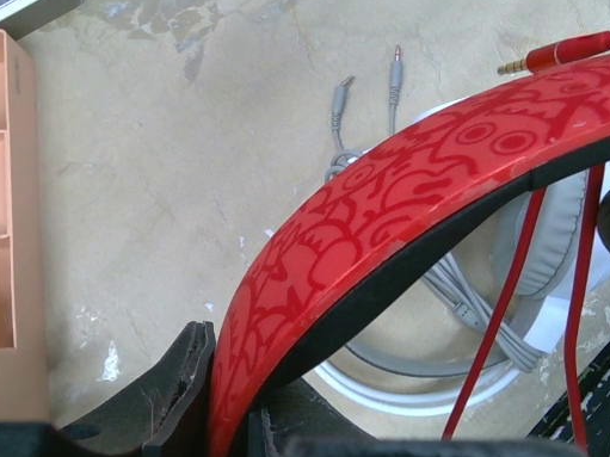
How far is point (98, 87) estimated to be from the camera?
41.3 cm

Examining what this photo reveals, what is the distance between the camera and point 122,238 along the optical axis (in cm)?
38.9

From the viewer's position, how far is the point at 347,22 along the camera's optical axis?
0.424 meters

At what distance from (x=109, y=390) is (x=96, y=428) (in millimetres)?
333

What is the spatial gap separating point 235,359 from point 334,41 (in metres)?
0.379

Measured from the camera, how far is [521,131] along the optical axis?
7.7 cm

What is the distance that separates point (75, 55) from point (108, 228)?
0.153 meters

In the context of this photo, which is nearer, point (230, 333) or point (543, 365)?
point (230, 333)

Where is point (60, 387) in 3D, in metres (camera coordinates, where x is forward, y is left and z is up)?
(0.367, 0.185, -0.120)

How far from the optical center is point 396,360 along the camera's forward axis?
347 millimetres

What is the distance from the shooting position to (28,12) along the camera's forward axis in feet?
1.327

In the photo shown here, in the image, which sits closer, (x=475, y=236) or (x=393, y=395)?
(x=393, y=395)

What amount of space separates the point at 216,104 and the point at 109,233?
133 millimetres

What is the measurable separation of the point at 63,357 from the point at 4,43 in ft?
0.827

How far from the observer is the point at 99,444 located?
62 mm

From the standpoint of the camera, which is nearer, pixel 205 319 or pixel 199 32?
pixel 205 319

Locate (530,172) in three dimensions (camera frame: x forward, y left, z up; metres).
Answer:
(0.073, -0.031, 0.008)

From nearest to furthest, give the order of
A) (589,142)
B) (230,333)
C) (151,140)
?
(589,142) < (230,333) < (151,140)

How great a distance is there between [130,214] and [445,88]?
265 mm

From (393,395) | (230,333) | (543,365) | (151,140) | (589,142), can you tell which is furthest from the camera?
(151,140)

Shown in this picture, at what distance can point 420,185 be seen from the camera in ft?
0.255

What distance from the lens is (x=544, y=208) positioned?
0.302 metres

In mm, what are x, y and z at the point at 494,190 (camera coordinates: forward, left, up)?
(73, -26, 5)
